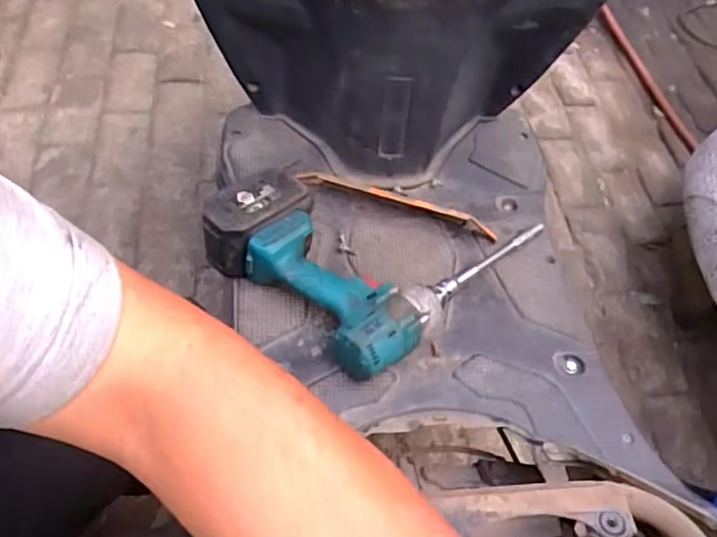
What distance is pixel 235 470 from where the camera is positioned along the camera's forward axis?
294 mm

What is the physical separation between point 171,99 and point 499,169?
0.846m

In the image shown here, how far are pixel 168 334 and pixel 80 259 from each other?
0.054m

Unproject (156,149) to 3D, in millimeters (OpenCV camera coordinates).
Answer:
(-411, -243, 1272)

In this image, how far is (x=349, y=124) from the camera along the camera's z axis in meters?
0.804

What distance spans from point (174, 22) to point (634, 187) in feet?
3.715

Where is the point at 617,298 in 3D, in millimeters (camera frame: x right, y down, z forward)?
(476, 54, 1143)

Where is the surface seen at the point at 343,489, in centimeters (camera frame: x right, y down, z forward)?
(-0.7, 10.5, 29.7)

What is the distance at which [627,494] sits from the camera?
38.0cm

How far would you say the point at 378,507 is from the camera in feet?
0.984

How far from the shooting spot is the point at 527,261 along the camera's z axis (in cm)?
75.5

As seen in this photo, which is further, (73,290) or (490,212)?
(490,212)

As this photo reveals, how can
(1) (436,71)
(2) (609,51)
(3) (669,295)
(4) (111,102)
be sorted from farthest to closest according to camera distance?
(2) (609,51)
(4) (111,102)
(3) (669,295)
(1) (436,71)

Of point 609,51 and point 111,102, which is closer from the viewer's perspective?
point 111,102

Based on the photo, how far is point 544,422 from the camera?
0.608 meters

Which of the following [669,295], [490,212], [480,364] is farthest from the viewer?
[669,295]

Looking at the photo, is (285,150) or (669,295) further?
(669,295)

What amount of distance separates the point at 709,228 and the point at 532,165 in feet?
1.045

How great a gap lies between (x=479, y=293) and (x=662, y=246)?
69.5 cm

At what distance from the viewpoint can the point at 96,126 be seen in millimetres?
1261

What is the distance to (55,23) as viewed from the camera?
1.464 m

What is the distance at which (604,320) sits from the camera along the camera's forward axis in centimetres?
112.3

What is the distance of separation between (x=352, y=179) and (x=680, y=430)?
677mm
